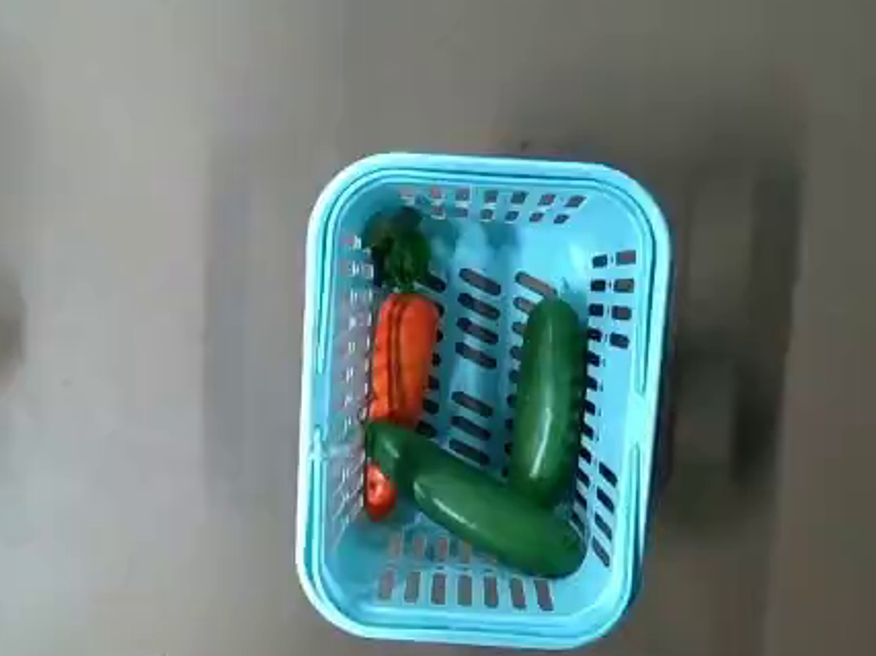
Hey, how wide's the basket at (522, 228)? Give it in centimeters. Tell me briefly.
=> In reality, the basket at (522, 228) is 20 centimeters wide.
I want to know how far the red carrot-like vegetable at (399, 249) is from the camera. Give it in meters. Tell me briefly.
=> The distance from the camera to the red carrot-like vegetable at (399, 249) is 0.55 meters.
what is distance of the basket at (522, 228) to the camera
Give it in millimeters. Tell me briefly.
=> From the lens, the basket at (522, 228) is about 571 millimeters away.
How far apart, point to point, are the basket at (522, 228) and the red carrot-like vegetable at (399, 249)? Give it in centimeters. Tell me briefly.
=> distance from the basket at (522, 228) to the red carrot-like vegetable at (399, 249) is roughly 9 centimeters
